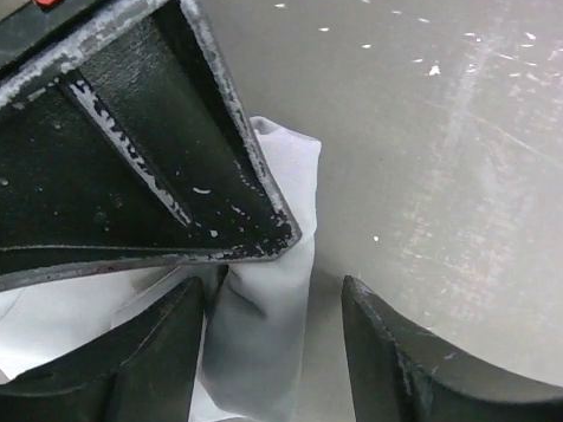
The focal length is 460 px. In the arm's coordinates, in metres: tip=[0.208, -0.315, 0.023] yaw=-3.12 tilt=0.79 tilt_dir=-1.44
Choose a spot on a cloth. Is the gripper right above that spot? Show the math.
Cloth: pixel (23, 328)
Going straight down, the gripper lands at: (270, 290)
Offset right in the image ≈ -0.092 m
Offset up in the image ≈ -0.017 m
Image right, in the arm's axes = (cos(yaw), sin(yaw)) = (cos(-3.12), sin(-3.12)) = (-1.000, -0.022)
Image up, in the arm's axes = (-sin(yaw), cos(yaw)) = (0.022, -1.000)
Move = offset right × image right + offset up × image up = -0.092 × (-1.000, -0.022) + (-0.017) × (0.022, -1.000) = (0.092, 0.019) m
Goal = tip + move = (0.208, -0.315) + (0.092, 0.019) = (0.300, -0.296) m
Length of the move = √(0.092² + 0.019²) = 0.094 m
Lined up (within 0.02 m)? 0.094 ≥ 0.02, so no
